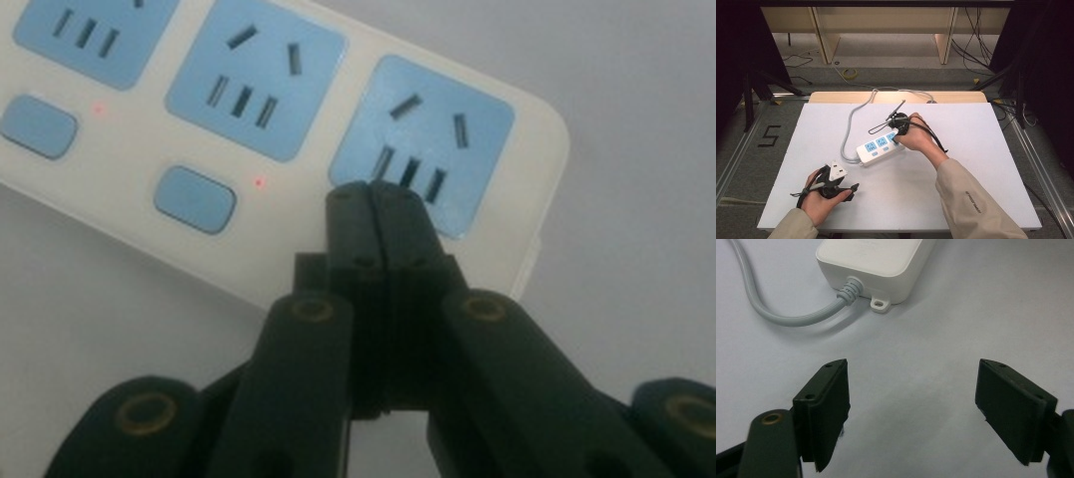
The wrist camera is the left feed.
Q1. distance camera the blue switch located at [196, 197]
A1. 12.0 centimeters from the camera.

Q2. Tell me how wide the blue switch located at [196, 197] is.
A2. That'd be about 1.1 centimeters.

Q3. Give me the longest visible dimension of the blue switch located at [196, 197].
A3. 1.9 centimeters end to end.

